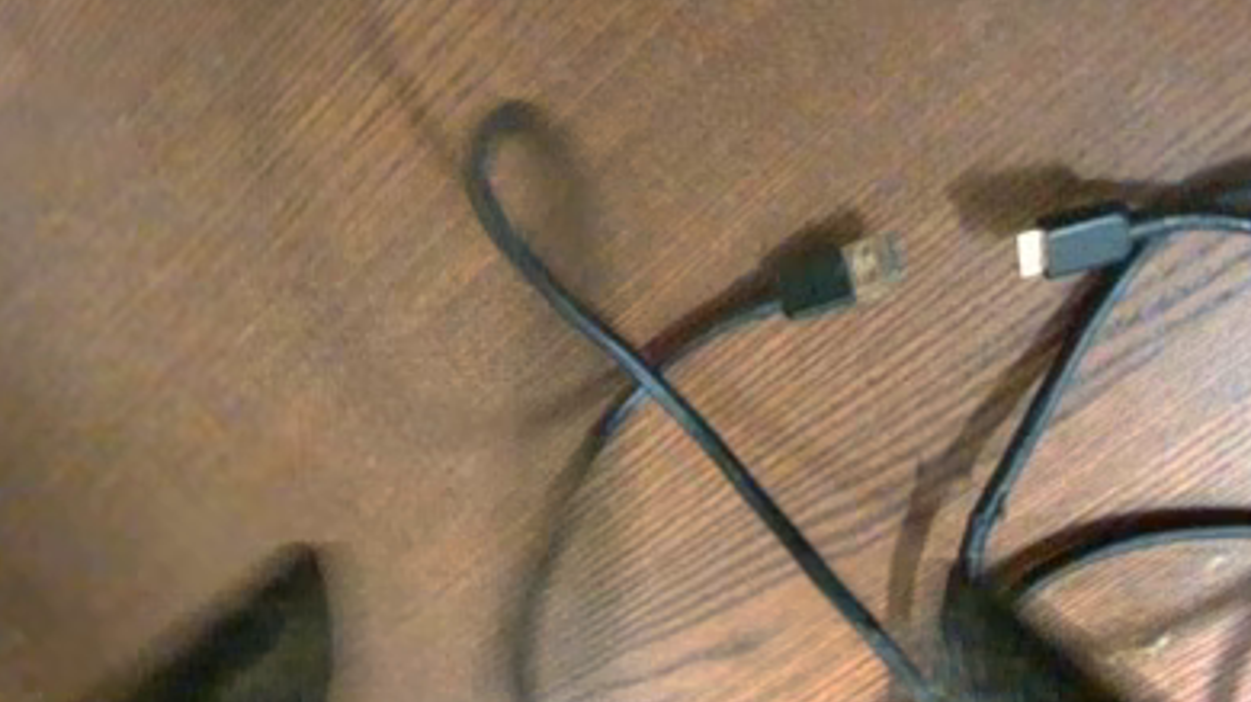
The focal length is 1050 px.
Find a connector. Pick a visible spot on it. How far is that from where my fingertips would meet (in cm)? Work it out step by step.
Where the fingertips would meet: at (640, 621), depth: about 9.5 cm
Connector: at (1076, 242), depth: about 25.4 cm
Ahead = object depth - fingertip depth = 25.4 - 9.5 = 15.9 cm
Right of the fingertips: about 10.6 cm
Down from the fingertips: about -3.4 cm
Total distance = sqrt(ahead^2 + right^2 + down^2) = sqrt(15.9^2 + 10.6^2 + (-3.4)^2) = 19.4 cm
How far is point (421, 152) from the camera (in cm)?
29.9
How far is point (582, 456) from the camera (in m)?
0.306
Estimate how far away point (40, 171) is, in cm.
33.0
